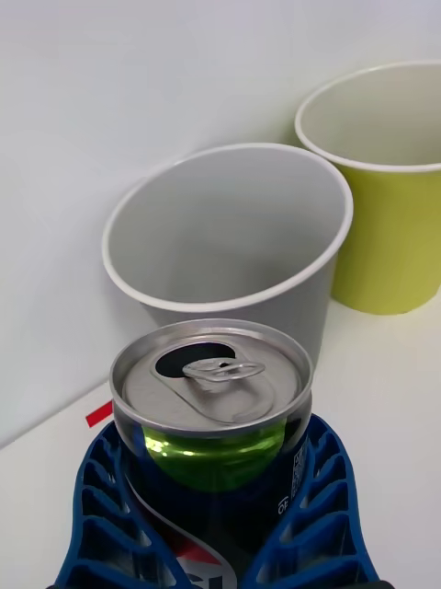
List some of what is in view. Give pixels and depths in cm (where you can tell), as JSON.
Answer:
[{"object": "can", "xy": [214, 386]}, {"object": "gray bin", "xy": [229, 239], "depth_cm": 42.4}, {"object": "light green bin", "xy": [386, 192], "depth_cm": 31.3}]

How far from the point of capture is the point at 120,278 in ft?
0.91

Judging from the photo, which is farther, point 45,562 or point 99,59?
point 45,562

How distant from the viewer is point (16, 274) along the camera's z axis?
1.144 ft

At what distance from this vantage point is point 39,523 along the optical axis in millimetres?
397

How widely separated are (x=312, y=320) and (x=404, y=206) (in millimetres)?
132

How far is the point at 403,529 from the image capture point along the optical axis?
12.78 inches

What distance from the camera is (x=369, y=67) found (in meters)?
0.41

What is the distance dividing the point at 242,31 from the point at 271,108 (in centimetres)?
7.9

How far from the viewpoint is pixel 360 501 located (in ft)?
1.14

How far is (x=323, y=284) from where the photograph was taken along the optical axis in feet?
0.94

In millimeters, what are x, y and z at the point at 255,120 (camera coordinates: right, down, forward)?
(39, -188, 384)

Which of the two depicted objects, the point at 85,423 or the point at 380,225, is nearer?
the point at 380,225

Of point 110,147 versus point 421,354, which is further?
point 421,354

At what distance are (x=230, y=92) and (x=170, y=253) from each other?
172 millimetres

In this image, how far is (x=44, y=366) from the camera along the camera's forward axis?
43.4cm

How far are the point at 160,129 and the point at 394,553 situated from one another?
43.7 cm

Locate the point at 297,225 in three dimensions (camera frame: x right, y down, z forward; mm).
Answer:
(80, -73, 369)
